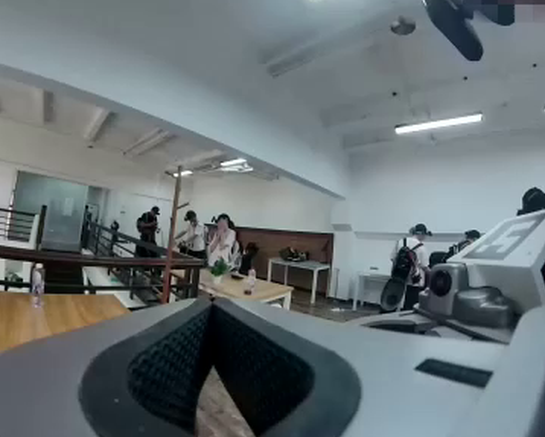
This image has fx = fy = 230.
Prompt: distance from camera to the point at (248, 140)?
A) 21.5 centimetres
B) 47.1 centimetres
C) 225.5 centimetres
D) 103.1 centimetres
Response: C)

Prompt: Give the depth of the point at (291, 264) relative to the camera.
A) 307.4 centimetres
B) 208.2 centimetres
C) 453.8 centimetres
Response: C)

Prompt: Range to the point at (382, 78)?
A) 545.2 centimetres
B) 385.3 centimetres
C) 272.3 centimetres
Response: C)

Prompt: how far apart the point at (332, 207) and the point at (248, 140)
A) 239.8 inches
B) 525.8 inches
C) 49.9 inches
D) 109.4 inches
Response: D)

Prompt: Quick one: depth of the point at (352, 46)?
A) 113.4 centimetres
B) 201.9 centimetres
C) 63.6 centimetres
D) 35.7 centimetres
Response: B)

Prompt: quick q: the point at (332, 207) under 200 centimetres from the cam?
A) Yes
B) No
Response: B)

